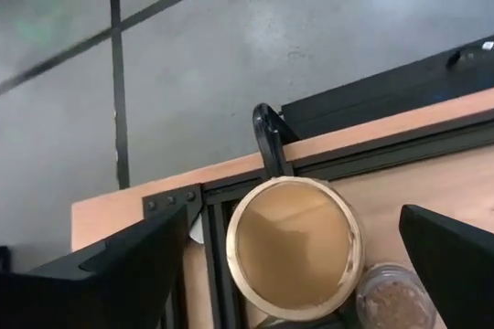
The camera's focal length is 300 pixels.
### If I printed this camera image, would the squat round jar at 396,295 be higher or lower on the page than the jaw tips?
In the camera image, the squat round jar at 396,295 appears lower than the jaw tips.

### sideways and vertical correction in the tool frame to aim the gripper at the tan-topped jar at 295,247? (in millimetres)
It's 5 mm to the right and 22 mm down in the gripper's frame.

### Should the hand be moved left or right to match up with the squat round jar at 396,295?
It's right for the squat round jar at 396,295.

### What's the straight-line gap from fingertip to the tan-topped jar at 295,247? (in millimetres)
Around 27 mm to the tan-topped jar at 295,247.

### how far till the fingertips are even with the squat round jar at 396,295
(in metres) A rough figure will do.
Still 0.03 m.

